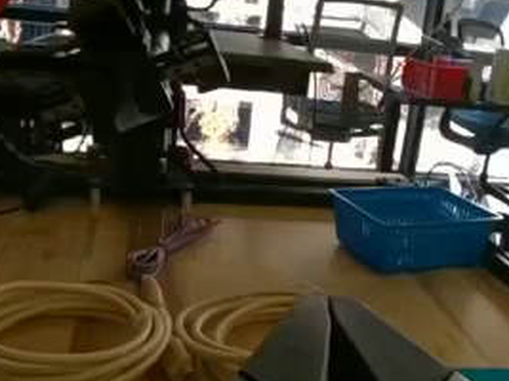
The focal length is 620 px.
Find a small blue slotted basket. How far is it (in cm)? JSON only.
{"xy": [408, 229], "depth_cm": 60.5}
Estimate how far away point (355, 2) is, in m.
3.380
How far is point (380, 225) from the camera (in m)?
0.603
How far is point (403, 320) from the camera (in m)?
0.531
